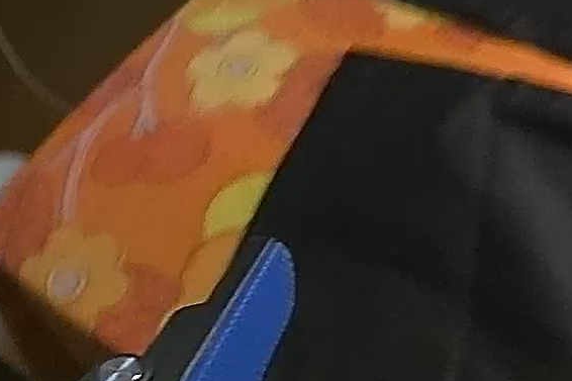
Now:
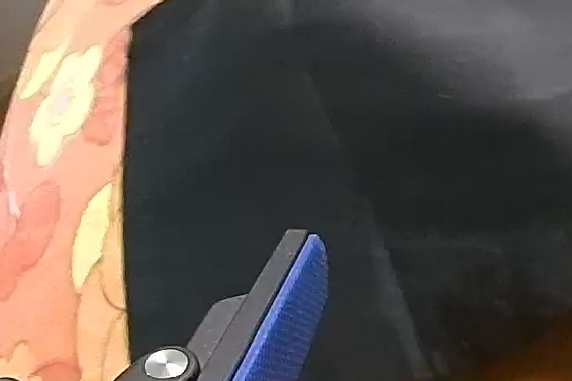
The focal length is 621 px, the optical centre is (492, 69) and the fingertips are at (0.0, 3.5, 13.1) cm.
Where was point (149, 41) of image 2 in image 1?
[348, 85]
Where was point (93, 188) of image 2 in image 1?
[251, 166]
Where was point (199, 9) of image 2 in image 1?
[407, 96]
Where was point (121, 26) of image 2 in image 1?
[324, 49]
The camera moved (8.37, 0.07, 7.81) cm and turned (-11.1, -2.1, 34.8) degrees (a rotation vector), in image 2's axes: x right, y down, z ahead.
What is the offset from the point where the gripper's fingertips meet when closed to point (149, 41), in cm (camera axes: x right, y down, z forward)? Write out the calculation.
Same point in image 1: (348, 85)
Lens distortion: too large to triangulate
Depth by eye ≈ 22.8 cm
Right of the camera ≈ -14.2 cm
Down from the camera ≈ -1.1 cm
Offset = (right, down, depth) − fingertips = (-14.2, -1.1, 22.8) − (0.0, 3.5, 13.1) = (-14.2, -4.6, 9.7) cm
Would closing now pinch that exact spot? no
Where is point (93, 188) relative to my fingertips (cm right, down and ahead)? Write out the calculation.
Same point in image 1: (251, 166)
Lens distortion: too large to triangulate
Depth by eye ≈ 19.8 cm
Right of the camera ≈ -15.2 cm
Down from the camera ≈ 4.5 cm
Offset = (right, down, depth) − fingertips = (-15.2, 4.5, 19.8) − (0.0, 3.5, 13.1) = (-15.2, 1.0, 6.7) cm
Would closing now pinch that exact spot? no
